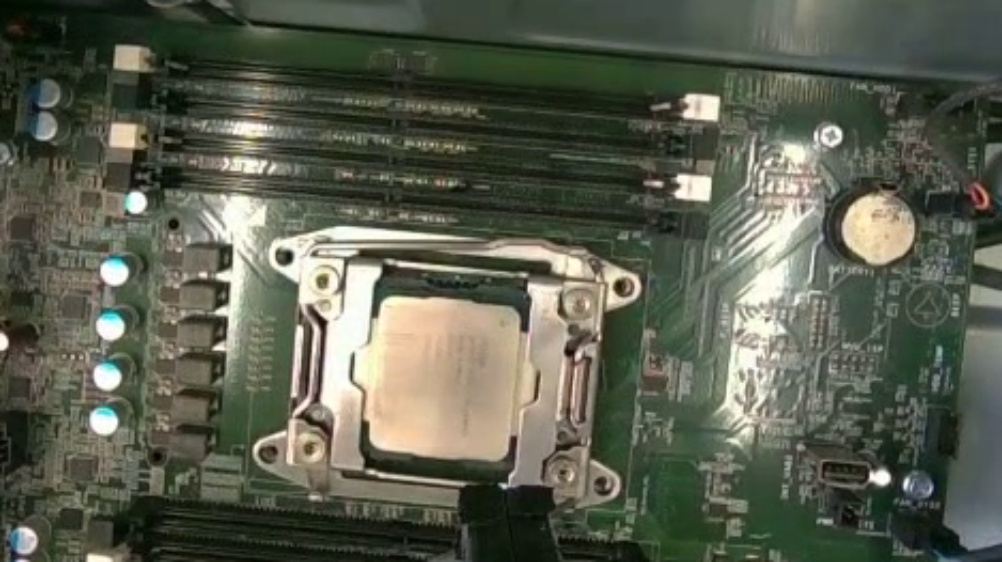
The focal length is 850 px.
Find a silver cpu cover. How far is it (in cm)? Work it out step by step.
Position in the image: (447, 370)
Edge pixels: (295, 356), (597, 382)
Size in pixels = √((597 − 295)² + (382 − 356)²) = 303 px
Physical size ≈ 8.3 cm
Depth = focal length × physical size / size in pixels = 850 × 8.3 / 303 = 23.3 cm
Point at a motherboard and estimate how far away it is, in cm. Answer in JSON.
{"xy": [291, 285], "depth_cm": 23.6}
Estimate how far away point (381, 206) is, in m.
0.23
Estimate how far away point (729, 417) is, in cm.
23.6
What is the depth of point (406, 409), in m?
0.23
